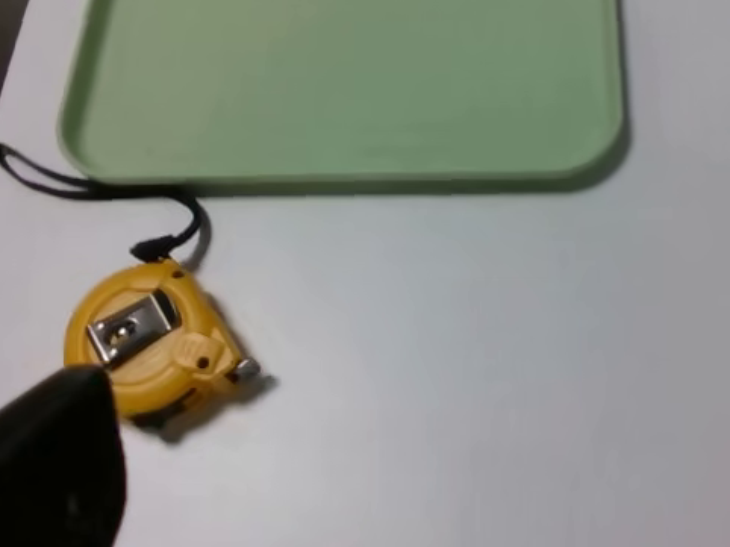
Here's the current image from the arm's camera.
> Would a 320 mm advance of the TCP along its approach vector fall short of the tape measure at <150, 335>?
no
